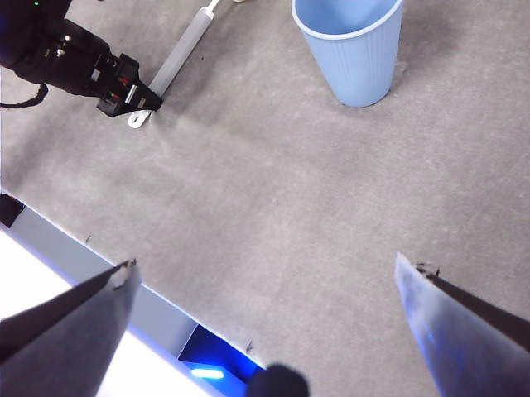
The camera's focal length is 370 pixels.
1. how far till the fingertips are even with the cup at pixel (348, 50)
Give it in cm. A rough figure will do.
Estimated 17 cm.
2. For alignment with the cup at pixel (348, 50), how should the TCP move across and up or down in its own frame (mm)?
Shift 55 mm right and 74 mm up.
